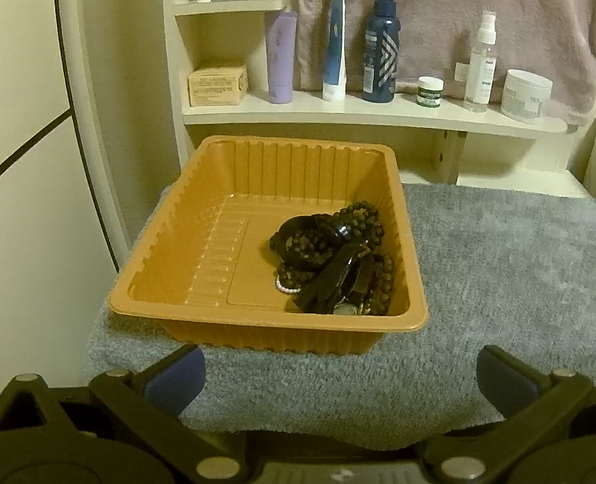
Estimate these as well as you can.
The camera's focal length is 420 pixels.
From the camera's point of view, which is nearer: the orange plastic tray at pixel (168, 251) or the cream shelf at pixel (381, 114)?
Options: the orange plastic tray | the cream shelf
the orange plastic tray
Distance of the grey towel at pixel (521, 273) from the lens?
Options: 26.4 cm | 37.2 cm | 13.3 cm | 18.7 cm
37.2 cm
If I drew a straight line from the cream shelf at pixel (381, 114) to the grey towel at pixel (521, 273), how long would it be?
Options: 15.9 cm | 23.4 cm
23.4 cm
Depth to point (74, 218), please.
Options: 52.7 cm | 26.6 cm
52.7 cm
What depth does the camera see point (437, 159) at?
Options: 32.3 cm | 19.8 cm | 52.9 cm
52.9 cm
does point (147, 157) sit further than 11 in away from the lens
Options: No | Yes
Yes
